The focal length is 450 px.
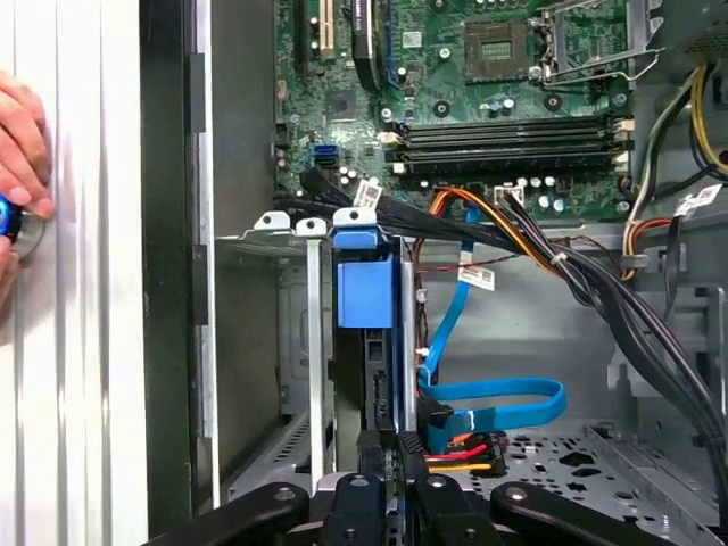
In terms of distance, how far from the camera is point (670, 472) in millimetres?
252

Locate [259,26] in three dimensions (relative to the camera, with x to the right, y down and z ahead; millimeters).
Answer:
(-68, -169, 298)

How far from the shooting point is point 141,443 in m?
0.37

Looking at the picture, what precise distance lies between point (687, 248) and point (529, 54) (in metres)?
0.17

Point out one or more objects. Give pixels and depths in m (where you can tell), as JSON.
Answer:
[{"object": "blue data cable", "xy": [512, 416]}, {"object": "disk", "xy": [364, 284], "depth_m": 0.182}]

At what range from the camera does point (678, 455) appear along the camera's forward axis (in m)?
0.26

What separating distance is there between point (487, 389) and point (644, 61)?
0.24m

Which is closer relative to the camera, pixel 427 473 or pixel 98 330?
pixel 427 473

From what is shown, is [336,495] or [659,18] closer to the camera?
[336,495]

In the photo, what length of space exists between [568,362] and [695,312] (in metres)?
0.10

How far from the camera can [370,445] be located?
149 millimetres

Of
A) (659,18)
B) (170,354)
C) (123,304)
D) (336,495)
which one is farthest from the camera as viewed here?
(123,304)

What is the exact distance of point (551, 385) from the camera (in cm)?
19.2

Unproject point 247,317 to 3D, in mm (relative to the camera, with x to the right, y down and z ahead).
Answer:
(-69, 23, 273)

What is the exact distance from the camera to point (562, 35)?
30.2cm

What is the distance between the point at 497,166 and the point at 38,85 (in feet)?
1.26

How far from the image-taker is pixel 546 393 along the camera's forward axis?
0.641 feet

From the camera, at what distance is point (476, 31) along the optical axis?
12.32 inches
